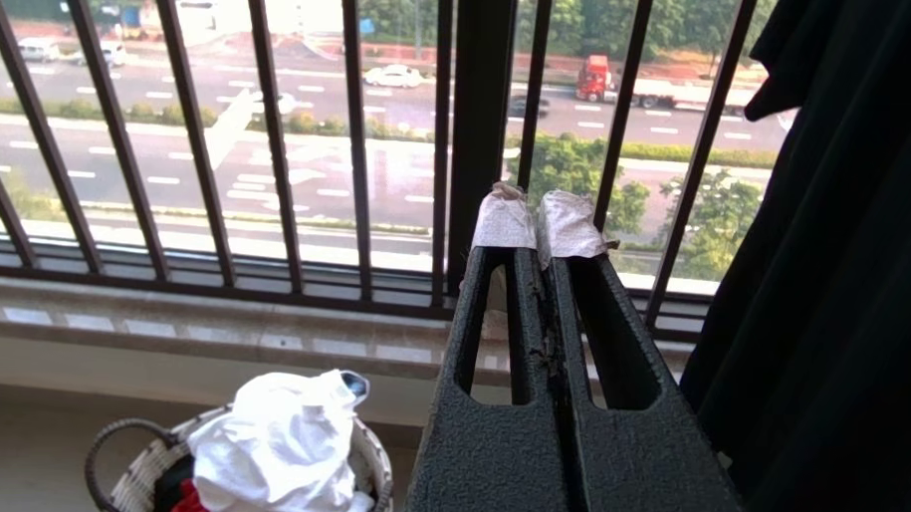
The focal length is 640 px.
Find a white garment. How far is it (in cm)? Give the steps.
Position in the image: (274, 478)
Edge pixels: (194, 458), (349, 452)
Apparent size = sqrt((349 - 194)^2 + (458 - 452)^2) = 155 px
Real size ≈ 19.1 cm
Distance from the camera = focal length * real size / apparent size = 640 * 19.1 / 155 = 78.9 cm
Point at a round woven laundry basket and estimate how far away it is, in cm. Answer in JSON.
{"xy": [123, 506], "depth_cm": 84.7}
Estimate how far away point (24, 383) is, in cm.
139.2
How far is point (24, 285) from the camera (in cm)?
133.0
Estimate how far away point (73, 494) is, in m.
1.226
